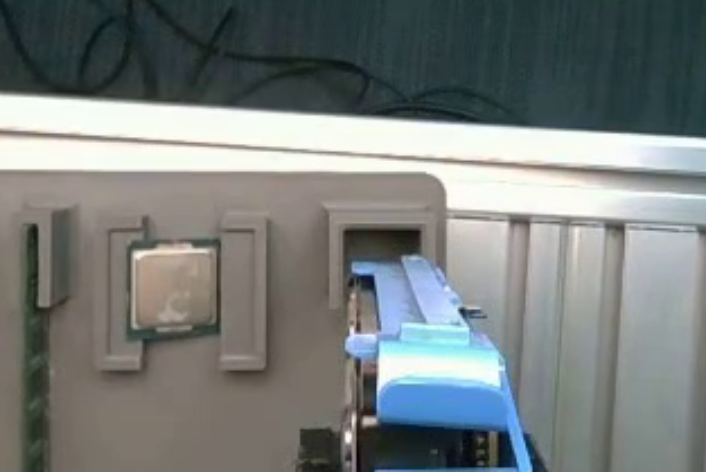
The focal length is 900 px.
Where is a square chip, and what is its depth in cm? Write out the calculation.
Pixel: (172, 287)
Endpoints: (173, 242), (173, 337)
Size in the image = 337 - 242 = 95 px
Actual size ≈ 3.7 cm
Depth = focal length * actual size / size in the image = 900 * 3.7 / 95 = 35.1 cm
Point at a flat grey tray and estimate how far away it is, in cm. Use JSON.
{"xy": [294, 217], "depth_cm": 35.5}
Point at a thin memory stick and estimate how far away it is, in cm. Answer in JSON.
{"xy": [37, 412], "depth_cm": 33.4}
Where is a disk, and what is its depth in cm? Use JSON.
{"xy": [440, 457], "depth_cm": 13.0}
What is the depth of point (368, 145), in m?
0.36
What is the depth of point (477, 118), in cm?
121.8
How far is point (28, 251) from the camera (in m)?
0.33
